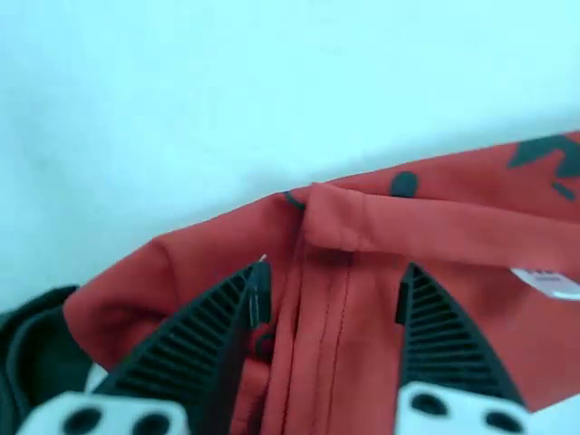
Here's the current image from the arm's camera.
[request] Need depth of pixel (280,302) from the camera. Answer in centimeters.
[reply] 17.0
[request] If you stretched a string from pixel (320,204) straight to pixel (512,411), how long would it be (centimeters)?
[reply] 9.1
[request] what is distance of pixel (166,337) to the camera
Answer in centimeters.
[reply] 9.4
[request] Which one is closer up, pixel (320,204) or pixel (31,371)?
[reply] pixel (320,204)
